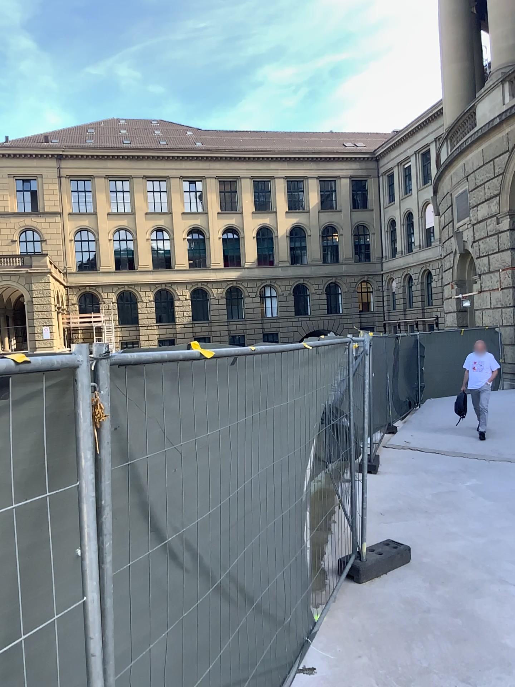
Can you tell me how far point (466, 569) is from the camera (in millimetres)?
4582

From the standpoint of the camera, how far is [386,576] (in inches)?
178

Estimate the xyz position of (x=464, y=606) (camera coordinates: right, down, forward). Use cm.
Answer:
(147, 192, 404)

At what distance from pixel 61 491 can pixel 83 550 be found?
0.65ft

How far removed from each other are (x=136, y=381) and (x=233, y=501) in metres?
1.45

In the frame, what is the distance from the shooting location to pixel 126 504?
201 centimetres

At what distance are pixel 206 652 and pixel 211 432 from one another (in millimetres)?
1023

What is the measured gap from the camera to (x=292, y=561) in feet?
12.1

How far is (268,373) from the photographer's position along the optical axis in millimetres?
2951

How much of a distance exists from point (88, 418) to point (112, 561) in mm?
702

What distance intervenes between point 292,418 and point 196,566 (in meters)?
1.61

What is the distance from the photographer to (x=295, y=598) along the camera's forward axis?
3.59 metres

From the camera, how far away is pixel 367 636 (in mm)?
3711

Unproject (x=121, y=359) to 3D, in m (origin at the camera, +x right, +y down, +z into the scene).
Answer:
(-0.40, 0.07, 1.67)

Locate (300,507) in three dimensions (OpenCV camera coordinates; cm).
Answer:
(31, 122, 405)

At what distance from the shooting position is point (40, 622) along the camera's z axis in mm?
1713

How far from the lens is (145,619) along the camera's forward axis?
68.1 inches
